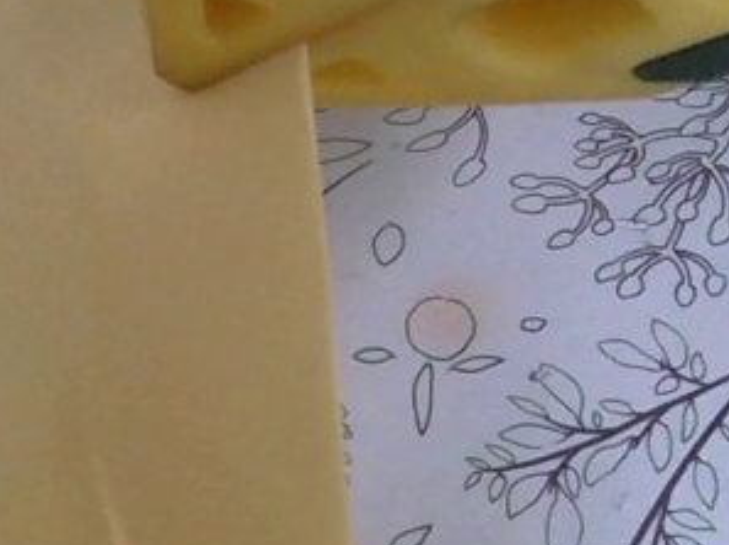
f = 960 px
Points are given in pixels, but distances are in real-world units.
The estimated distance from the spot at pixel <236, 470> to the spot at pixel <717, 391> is 64 millimeters.
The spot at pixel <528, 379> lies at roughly 124 millimeters from the camera.
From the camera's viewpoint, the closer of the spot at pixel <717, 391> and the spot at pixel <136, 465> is the spot at pixel <136, 465>.
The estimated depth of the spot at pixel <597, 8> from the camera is 67 millimeters.
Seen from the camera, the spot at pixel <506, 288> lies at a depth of 129 millimeters.
